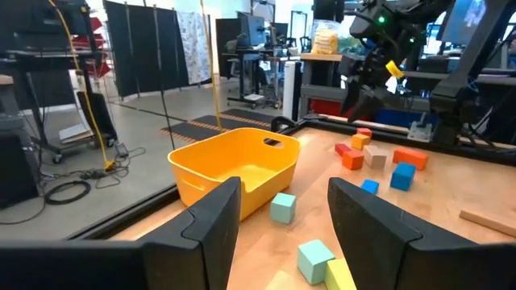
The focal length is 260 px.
Prompt: Assuming grippers parked at each side edge of the image and the closer one picks things up, will the right gripper pick up the small orange cube at pixel (x=364, y=131)?
Response: Yes

Prompt: Starting a slow upward pan at the bottom of the picture, which would a viewer see before the other: the light-blue cube at pixel (x=314, y=254) or the small orange cube at pixel (x=364, y=131)?
Response: The light-blue cube

Prompt: If you crop this photo a little at a time from the bottom edge, which of the light-blue cube at pixel (x=314, y=254) or the small orange cube at pixel (x=364, y=131) gets cut off first?
Response: The light-blue cube

